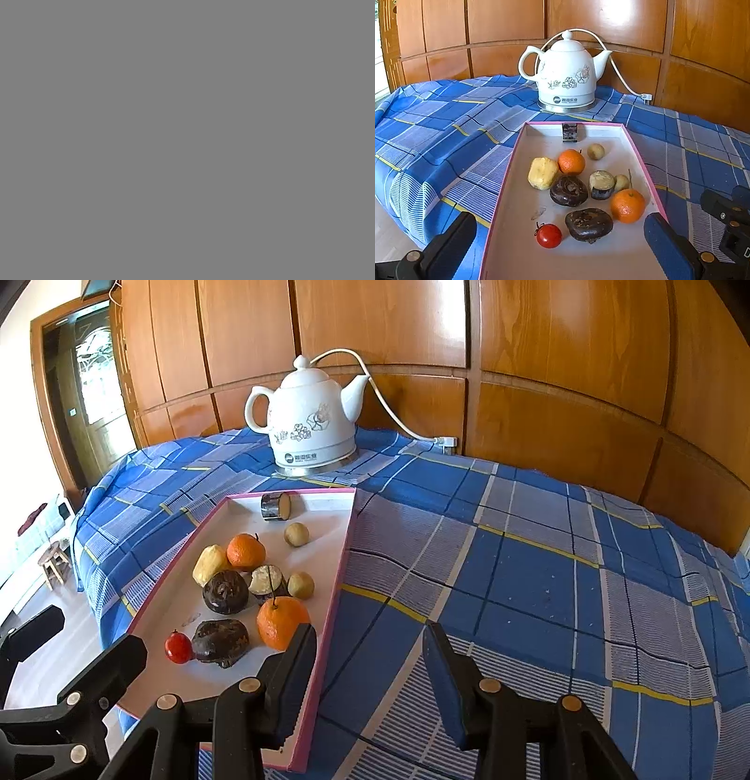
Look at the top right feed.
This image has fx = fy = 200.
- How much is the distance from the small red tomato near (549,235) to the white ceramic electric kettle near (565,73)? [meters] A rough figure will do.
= 0.36
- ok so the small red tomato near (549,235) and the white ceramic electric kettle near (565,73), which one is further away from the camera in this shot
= white ceramic electric kettle
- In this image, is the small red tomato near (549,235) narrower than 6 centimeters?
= yes
